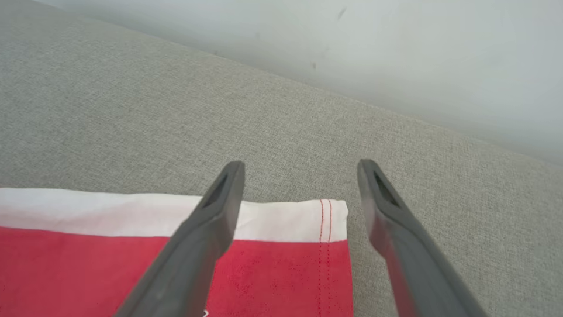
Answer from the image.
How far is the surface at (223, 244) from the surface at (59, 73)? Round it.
Looks like 28 cm.
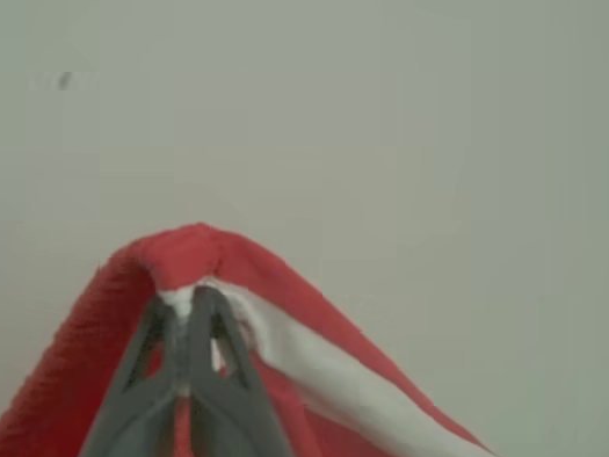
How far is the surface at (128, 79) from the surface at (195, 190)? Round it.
Looks like 7 cm.
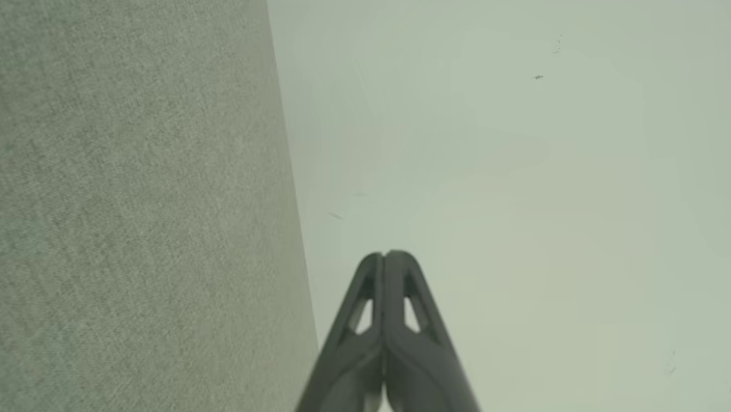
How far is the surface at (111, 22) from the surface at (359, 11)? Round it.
Looks like 37 cm.
